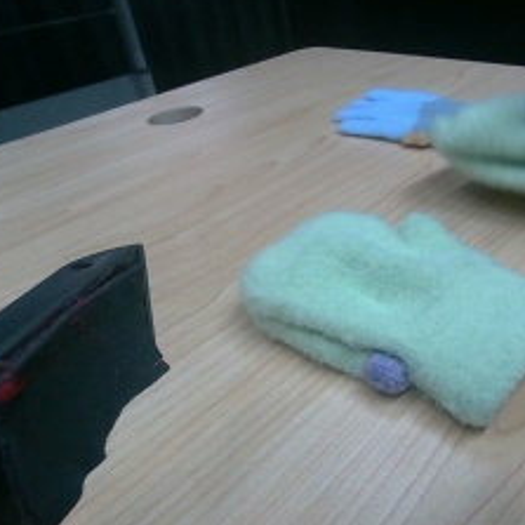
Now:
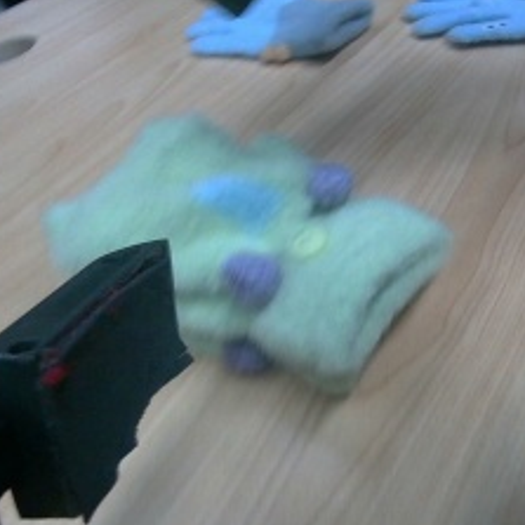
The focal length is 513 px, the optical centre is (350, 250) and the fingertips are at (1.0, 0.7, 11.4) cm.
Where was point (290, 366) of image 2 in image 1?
[435, 395]
